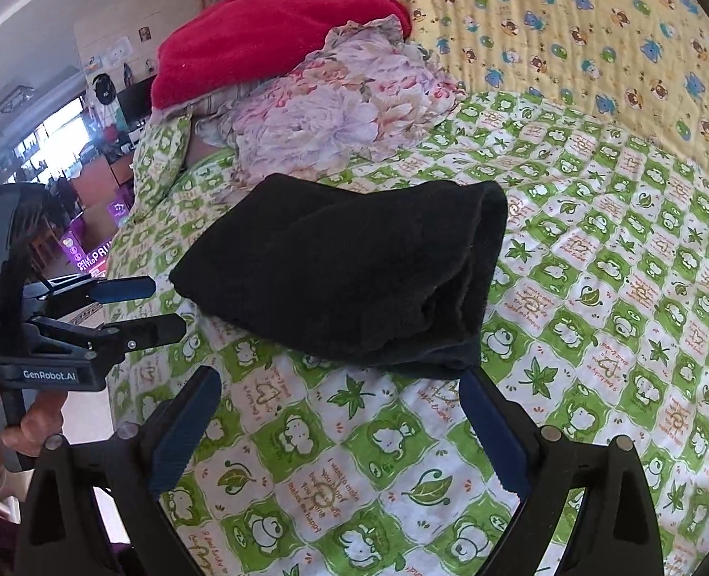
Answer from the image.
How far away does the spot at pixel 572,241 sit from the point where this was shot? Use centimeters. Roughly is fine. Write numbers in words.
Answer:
twenty-four centimetres
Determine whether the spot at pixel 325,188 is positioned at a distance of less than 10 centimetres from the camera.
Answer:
nope
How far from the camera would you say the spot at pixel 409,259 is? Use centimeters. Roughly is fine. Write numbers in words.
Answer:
seventeen centimetres
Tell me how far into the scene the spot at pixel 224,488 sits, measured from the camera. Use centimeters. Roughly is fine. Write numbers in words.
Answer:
fifteen centimetres
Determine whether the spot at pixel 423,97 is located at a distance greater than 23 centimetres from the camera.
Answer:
yep
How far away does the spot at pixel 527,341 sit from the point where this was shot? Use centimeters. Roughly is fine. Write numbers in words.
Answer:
nineteen centimetres
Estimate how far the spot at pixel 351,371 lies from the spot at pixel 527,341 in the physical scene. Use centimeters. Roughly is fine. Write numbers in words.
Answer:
thirteen centimetres
